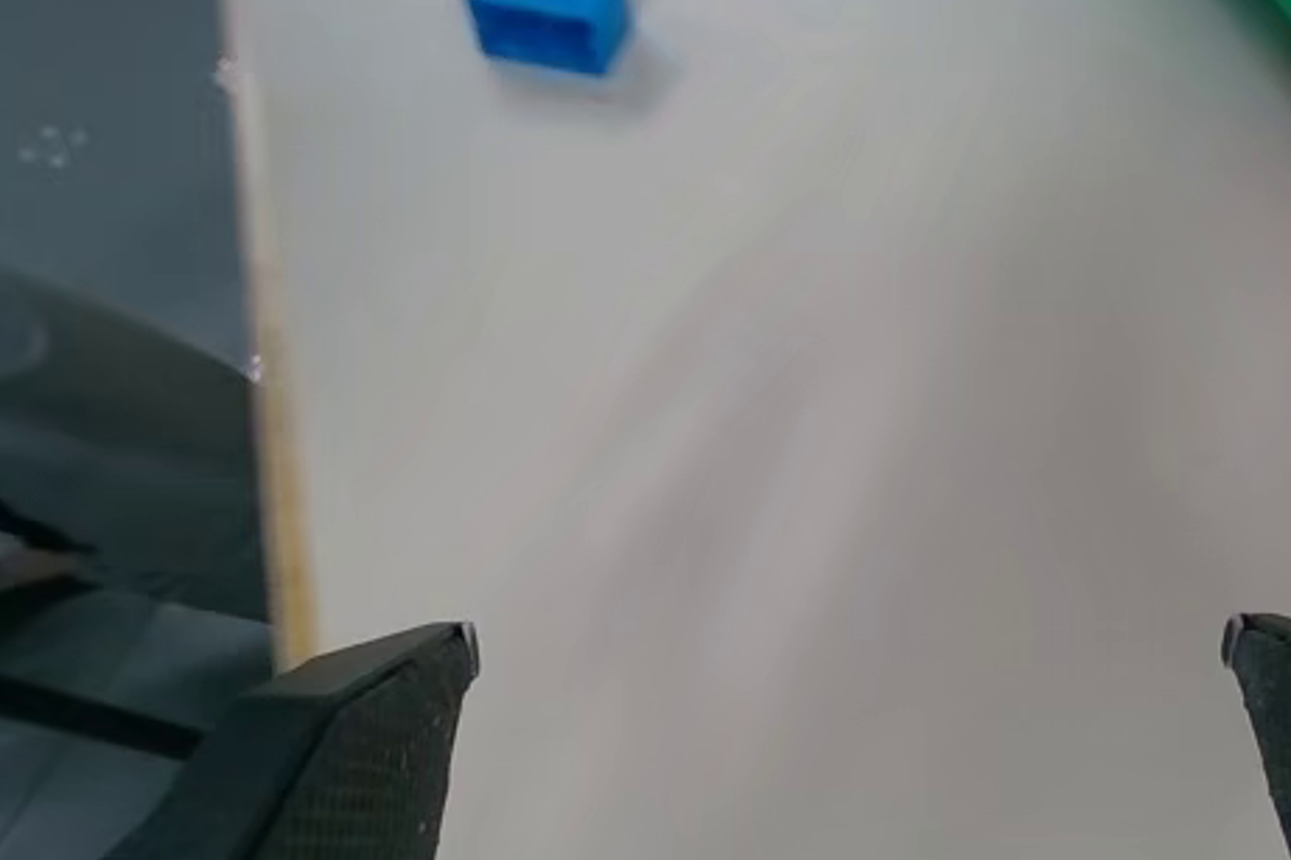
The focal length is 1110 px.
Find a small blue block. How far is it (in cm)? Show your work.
Position in the image: (544, 12)
Edges: (470, 0), (628, 24)
Apparent size = √((628 − 470)² + (24 − 0)²) = 160 px
Actual size ≈ 3.5 cm
Depth = focal length × actual size ÷ apparent size = 1110 × 3.5 ÷ 160 = 24.3 cm
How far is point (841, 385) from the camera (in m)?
0.211
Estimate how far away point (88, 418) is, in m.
0.405
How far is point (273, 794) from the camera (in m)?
0.066
